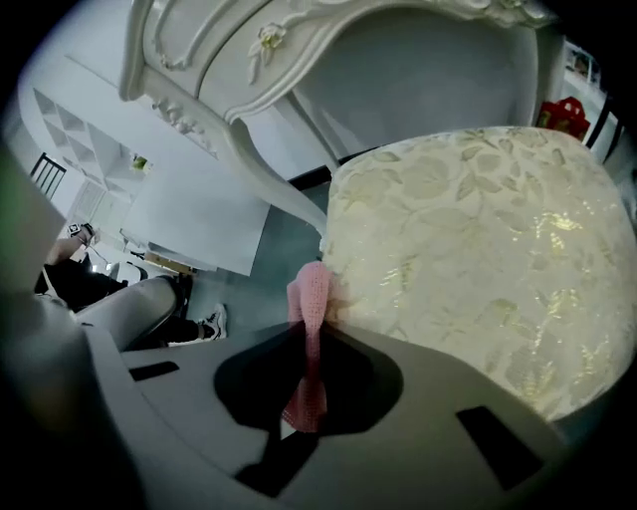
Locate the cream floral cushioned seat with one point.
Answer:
(468,250)

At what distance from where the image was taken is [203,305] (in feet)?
3.911

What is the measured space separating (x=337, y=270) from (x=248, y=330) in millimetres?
928

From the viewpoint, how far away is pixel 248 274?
0.921 meters

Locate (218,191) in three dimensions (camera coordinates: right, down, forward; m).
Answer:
(-0.577, -0.339, 0.757)

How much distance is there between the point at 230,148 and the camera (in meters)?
0.222

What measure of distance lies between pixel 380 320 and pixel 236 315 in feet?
3.489

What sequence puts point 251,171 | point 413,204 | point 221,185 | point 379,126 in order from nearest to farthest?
1. point 413,204
2. point 251,171
3. point 379,126
4. point 221,185

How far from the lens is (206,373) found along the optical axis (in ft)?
0.133

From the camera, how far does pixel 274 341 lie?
7.1 cm

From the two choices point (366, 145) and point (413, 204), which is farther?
point (366, 145)

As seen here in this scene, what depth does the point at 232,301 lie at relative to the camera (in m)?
0.950

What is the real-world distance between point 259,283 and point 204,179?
0.682 metres

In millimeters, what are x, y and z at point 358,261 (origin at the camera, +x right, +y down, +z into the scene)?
(29, 8, 101)

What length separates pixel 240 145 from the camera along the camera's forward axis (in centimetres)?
22.7

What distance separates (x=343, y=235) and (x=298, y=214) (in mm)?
329

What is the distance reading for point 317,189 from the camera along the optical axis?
843 millimetres

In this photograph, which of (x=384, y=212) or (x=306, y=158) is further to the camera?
(x=306, y=158)
